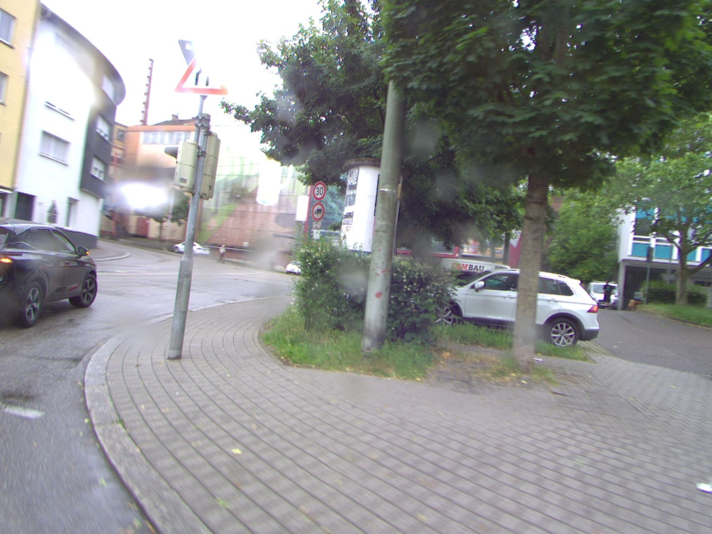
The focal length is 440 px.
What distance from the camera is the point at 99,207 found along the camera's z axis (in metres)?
34.0

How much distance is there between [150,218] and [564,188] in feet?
190

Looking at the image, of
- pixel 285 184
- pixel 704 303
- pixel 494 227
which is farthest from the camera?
pixel 285 184

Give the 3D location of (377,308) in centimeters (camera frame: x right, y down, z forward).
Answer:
(30, 55, 602)

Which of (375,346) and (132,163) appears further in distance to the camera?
(132,163)

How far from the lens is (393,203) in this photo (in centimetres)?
611

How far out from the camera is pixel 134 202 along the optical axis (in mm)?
55957

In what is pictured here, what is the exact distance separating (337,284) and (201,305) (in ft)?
20.7

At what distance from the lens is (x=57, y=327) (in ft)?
24.2

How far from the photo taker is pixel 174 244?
56003mm

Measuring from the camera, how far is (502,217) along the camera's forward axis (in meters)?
10.2

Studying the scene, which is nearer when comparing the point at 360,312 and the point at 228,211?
the point at 360,312

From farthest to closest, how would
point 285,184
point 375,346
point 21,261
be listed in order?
point 285,184 > point 21,261 > point 375,346

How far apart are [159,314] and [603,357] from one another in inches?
377

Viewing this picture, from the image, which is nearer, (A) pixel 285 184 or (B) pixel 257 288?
(B) pixel 257 288

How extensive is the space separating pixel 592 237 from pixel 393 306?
1492 inches

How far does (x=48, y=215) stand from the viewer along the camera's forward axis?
27.3 meters

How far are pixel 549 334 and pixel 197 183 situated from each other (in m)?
7.81

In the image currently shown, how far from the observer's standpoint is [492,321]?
9.78 metres

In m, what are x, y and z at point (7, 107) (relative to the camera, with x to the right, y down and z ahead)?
(-18.27, -8.02, 24.09)

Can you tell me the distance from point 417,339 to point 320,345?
5.03ft

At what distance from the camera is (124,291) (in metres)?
13.4

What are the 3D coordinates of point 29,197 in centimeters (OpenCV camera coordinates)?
(-1877, -381, 2622)
